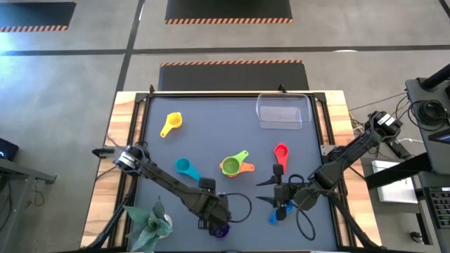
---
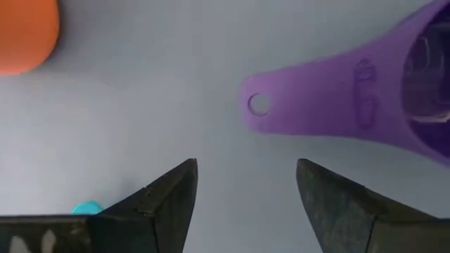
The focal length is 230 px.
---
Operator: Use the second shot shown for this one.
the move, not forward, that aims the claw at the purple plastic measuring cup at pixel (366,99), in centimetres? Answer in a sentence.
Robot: For a straight-on approach to the purple plastic measuring cup at pixel (366,99), shift the end effector 6.6 centimetres to the right and 2.8 centimetres up.
